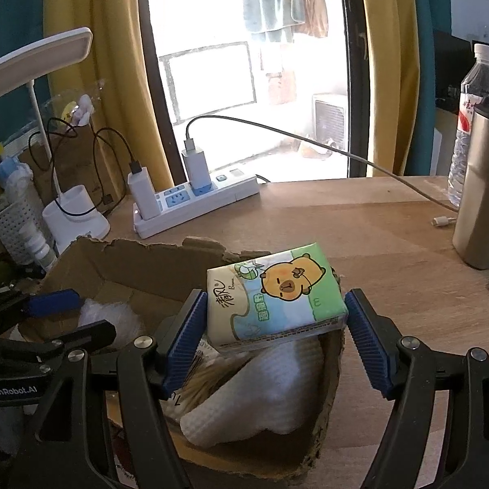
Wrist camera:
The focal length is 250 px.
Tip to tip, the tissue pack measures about sixty-three millimetres.
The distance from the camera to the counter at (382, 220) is two hundred eighty-six millimetres.
